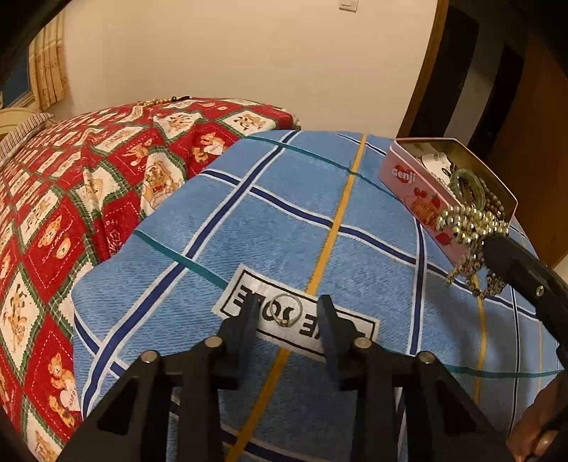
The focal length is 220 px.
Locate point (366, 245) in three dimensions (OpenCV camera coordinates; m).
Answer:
(0.060, 0.000, 0.155)

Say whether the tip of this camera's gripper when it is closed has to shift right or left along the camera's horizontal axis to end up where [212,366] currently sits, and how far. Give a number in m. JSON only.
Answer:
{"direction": "left", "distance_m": 0.027}

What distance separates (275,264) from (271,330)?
1.64 inches

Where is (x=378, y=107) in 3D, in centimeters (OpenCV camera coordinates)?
(50.3, -75.3, 94.2)

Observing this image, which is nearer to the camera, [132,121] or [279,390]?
[279,390]

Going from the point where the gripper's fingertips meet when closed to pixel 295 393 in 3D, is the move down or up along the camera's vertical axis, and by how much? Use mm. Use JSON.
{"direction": "down", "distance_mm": 40}

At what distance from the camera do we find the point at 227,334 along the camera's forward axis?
0.086 metres

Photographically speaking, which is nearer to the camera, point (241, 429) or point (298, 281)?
point (241, 429)

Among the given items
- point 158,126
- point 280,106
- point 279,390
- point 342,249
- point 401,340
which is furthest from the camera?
point 280,106

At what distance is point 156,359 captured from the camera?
0.064m

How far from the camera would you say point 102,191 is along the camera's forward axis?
0.156 metres

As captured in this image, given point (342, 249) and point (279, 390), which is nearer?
point (279, 390)

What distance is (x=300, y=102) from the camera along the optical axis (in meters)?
1.047

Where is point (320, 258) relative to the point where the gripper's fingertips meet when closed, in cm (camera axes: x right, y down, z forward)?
(2.3, -2.6, 1.3)

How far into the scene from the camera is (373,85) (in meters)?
0.853

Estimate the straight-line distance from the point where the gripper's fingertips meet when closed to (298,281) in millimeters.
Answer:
15

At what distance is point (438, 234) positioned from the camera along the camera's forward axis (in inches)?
6.55

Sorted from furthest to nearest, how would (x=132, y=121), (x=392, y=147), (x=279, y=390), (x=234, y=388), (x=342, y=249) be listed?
1. (x=132, y=121)
2. (x=392, y=147)
3. (x=342, y=249)
4. (x=279, y=390)
5. (x=234, y=388)

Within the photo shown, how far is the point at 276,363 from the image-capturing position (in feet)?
0.334

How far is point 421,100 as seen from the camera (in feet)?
2.673

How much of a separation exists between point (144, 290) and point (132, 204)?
0.111 m

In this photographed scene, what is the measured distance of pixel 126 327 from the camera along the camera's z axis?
0.082m

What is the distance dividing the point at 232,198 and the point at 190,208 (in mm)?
32

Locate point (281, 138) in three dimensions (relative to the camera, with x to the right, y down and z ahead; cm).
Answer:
(-0.5, -11.4, 21.3)

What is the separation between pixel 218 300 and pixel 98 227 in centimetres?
13.4
